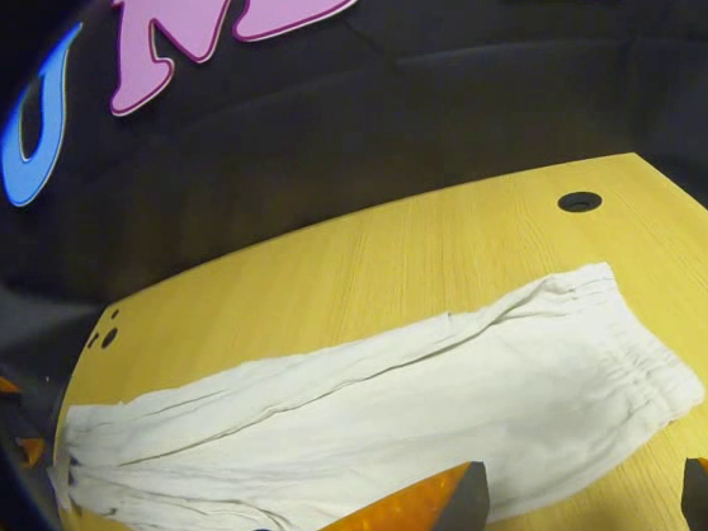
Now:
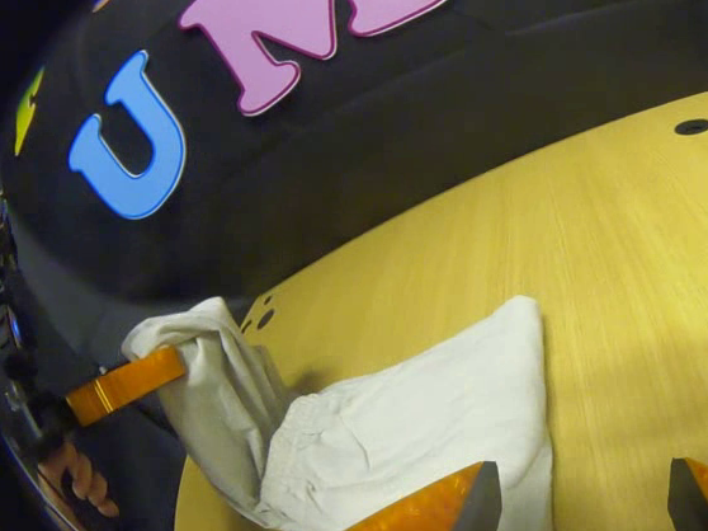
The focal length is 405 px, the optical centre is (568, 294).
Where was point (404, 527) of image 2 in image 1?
on the gripper
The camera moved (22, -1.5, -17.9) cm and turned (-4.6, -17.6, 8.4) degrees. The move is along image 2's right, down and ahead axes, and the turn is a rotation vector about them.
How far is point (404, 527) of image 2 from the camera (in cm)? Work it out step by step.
In image 1: it moves with the camera, so can't triangulate
Depth ≈ 9.3 cm
